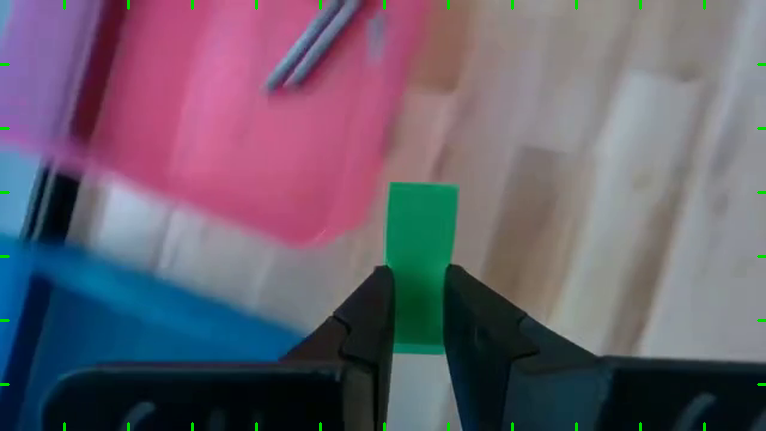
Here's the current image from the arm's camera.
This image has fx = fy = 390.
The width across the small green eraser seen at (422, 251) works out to 1.5 centimeters.
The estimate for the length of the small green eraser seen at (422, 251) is 4.4 centimeters.
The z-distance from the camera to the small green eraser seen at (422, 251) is 9.9 centimeters.
